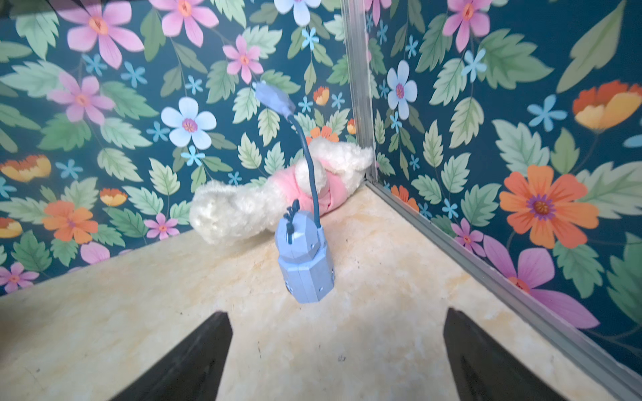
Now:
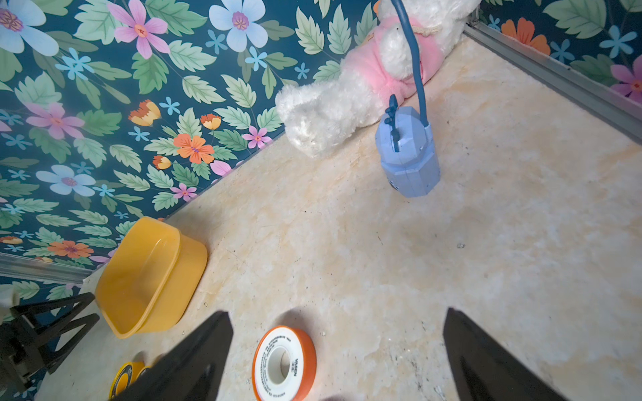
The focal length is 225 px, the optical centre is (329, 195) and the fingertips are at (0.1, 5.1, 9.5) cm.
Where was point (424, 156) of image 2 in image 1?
[316, 256]
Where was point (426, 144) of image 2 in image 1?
[317, 245]
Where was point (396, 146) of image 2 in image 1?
[289, 238]
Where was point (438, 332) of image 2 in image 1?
out of view
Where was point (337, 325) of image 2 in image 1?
out of view
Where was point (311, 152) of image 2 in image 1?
[209, 236]
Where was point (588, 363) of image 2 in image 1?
out of view
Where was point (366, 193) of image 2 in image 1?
[260, 296]
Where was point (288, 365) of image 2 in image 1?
out of view
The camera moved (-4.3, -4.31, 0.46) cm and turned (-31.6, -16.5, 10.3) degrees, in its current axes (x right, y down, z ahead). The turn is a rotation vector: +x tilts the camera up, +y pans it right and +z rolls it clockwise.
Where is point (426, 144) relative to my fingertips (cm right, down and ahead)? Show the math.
Same point in image 1: (317, 245)
Lens distortion: small
Without the rotation = (317, 245) rotated by (31.6, 16.5, -10.3) degrees = (383, 112)
Parallax in x = 383 - 426 = -43 px
Pixels from centre = 383 - 329 = 54 px
Depth = (focal length * move right - pixels from centre * move ahead) / parallax = (225 * (-4.3) - 54 * 0.46) / (-43) = (-967.5 - 24.84) / (-43) = -992.34 / (-43) = 23.1 cm
Right of the camera ~ 9.9 cm
Down from the camera ~ -4.9 cm
From the fingertips = (right, down, depth) - fingertips = (9.9, -4.9, 23.1) - (0.1, 5.1, 9.5) = (9.8, -10.0, 13.6) cm
If I closed now, would that point be between the fingertips? no
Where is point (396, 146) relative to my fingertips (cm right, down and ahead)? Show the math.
Same point in image 1: (289, 238)
Lens distortion: small
Without the rotation = (289, 238) rotated by (31.6, 16.5, -10.3) degrees = (352, 110)
Parallax in x = 352 - 396 = -44 px
Pixels from centre = 352 - 329 = 23 px
Depth = (focal length * move right - pixels from centre * move ahead) / parallax = (225 * (-4.3) - 23 * 0.46) / (-44) = (-967.5 - 10.58) / (-44) = -978.08 / (-44) = 22.2 cm
Right of the camera ~ 6.6 cm
Down from the camera ~ -4.6 cm
From the fingertips = (right, down, depth) - fingertips = (6.6, -4.6, 22.2) - (0.1, 5.1, 9.5) = (6.5, -9.7, 12.7) cm
If I closed now, would that point be between the fingertips? no
